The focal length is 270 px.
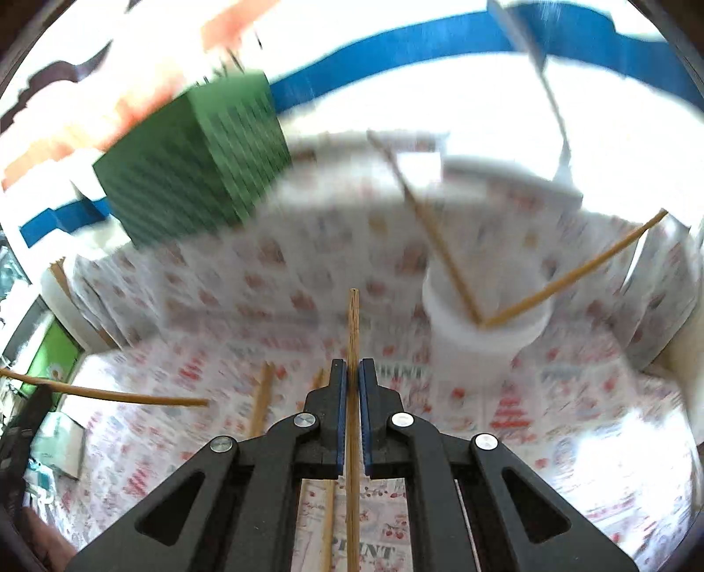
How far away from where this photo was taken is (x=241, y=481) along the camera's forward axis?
0.06 m

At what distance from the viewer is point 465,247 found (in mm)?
212

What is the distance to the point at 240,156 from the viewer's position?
0.628ft

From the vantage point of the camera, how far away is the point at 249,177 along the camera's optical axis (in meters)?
0.21

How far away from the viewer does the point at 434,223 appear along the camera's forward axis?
0.20 metres

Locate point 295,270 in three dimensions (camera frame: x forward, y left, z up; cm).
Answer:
(26.6, 5.7, 2.6)

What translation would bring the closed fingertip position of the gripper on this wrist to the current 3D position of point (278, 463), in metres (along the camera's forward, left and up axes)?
(-0.068, 0.021, -0.008)

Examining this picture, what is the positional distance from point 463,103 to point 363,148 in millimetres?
124

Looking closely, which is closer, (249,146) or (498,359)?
(498,359)

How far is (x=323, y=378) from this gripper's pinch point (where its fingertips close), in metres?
0.14

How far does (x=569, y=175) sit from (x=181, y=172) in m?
0.31

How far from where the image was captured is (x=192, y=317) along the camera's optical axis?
35.9 cm

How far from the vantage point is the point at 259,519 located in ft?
0.13

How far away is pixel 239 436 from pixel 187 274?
0.671 ft

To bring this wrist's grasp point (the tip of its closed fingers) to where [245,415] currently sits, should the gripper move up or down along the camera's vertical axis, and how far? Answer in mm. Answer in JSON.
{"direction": "down", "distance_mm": 83}

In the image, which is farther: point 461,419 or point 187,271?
point 187,271

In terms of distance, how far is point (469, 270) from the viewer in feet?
0.74

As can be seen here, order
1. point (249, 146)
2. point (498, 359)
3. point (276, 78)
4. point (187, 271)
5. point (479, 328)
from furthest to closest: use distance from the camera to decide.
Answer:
point (187, 271)
point (276, 78)
point (249, 146)
point (498, 359)
point (479, 328)

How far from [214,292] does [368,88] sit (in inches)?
11.85

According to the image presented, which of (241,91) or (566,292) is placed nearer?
(241,91)

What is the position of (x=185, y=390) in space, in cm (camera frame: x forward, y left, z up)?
(26.7, 20.1, -11.3)

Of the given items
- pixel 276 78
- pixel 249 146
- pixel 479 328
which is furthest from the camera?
pixel 276 78

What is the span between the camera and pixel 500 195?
0.18 meters

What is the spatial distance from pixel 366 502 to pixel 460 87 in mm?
386

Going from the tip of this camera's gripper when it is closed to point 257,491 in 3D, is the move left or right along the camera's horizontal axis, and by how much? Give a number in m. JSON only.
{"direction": "left", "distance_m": 0.024}

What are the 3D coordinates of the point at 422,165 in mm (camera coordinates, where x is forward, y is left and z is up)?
(234, -68, 127)

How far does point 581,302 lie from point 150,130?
1.470 feet
